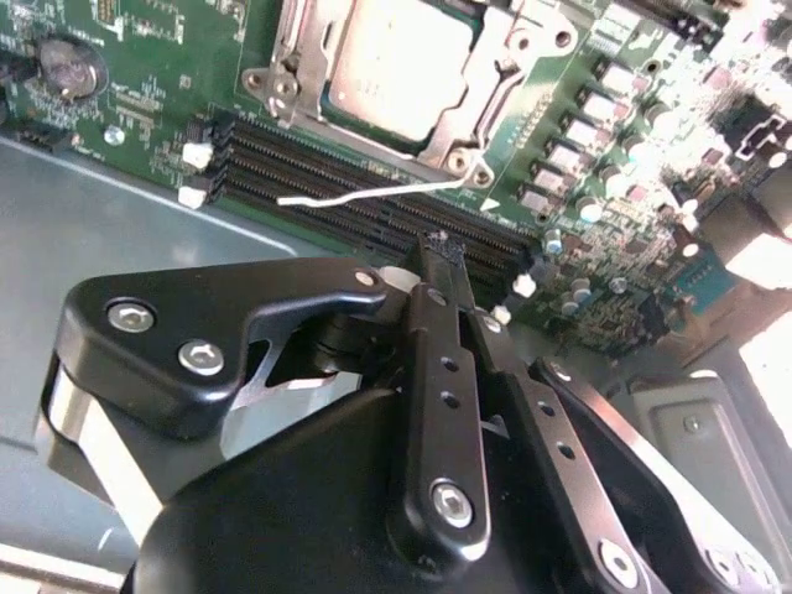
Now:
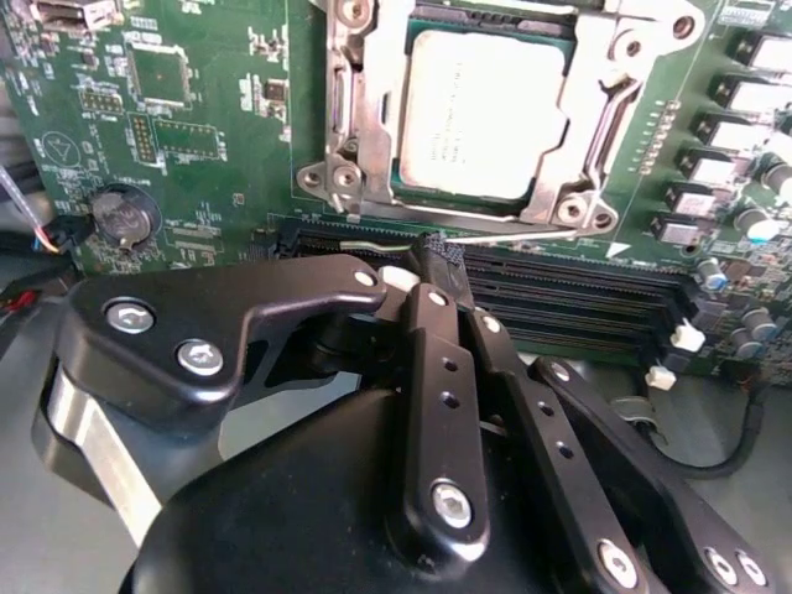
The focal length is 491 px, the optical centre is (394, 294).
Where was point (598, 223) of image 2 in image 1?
[479, 179]
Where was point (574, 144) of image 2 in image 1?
[469, 108]
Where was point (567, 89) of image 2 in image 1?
[470, 62]
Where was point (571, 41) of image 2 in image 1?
[479, 24]
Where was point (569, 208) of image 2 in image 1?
[457, 160]
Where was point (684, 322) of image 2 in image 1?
[525, 272]
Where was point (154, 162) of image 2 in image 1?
[111, 25]
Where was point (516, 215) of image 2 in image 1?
[415, 156]
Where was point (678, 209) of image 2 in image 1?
[536, 181]
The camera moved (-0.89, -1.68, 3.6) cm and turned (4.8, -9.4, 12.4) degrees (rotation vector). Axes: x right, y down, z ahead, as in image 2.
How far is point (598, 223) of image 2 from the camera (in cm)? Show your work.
Match in image 1: (479, 179)
Lens distortion: small
Without the rotation = (479, 179) rotated by (-4.8, 9.4, -12.4) degrees = (539, 193)
Disparity in x = 539 - 598 = -59 px
Pixels from centre = 539 - 394 = 145 px
Depth = (focal length · move right - pixels from centre · move ahead) / disparity = (491 · (-0.89) - 145 · 3.6) / (-59) = (-436.99 - 522) / (-59) = -958.99 / (-59) = 16.3 cm
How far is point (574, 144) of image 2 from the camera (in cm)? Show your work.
Match in image 1: (469, 108)
Lens distortion: small
Without the rotation = (469, 108) rotated by (-4.8, 9.4, -12.4) degrees = (512, 128)
Disparity in x = 512 - 574 = -62 px
Pixels from centre = 512 - 394 = 118 px
Depth = (focal length · move right - pixels from centre · move ahead) / disparity = (491 · (-0.89) - 118 · 3.6) / (-62) = (-436.99 - 424.8) / (-62) = -861.79 / (-62) = 13.9 cm
